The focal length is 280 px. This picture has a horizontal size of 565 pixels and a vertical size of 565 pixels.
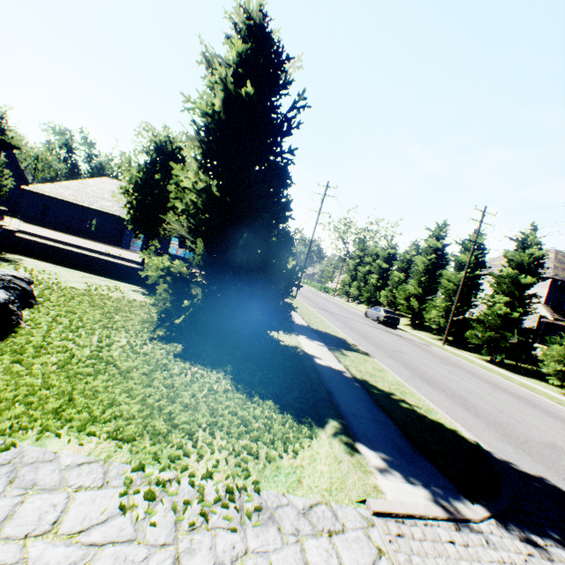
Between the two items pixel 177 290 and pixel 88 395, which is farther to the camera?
pixel 177 290

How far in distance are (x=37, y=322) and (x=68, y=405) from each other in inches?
134

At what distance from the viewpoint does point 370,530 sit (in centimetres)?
311

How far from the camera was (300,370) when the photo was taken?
7.71 meters

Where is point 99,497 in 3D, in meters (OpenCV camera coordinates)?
(-1.70, 1.99, 2.62)

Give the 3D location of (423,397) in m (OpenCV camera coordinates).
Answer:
(3.99, 3.27, 8.01)

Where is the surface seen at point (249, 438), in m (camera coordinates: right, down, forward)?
(-0.48, 2.25, 4.07)

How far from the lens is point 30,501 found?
2408mm

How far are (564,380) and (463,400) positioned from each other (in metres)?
12.2

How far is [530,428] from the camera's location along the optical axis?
8.27m

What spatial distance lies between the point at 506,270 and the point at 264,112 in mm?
21965

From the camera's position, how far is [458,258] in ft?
87.2

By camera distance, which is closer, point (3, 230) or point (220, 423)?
point (220, 423)

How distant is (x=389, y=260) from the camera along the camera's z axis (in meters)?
43.2

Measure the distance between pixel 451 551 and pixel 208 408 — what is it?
136 inches

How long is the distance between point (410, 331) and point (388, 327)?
338cm

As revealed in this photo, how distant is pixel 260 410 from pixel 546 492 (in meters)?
5.18

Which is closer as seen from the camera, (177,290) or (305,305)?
(177,290)

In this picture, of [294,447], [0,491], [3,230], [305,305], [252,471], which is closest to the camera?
[0,491]

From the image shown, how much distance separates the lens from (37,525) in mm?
2246

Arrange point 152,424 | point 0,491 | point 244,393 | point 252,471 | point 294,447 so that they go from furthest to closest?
1. point 244,393
2. point 294,447
3. point 152,424
4. point 252,471
5. point 0,491

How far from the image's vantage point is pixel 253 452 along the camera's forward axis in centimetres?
376

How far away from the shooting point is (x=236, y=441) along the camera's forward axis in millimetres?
3910
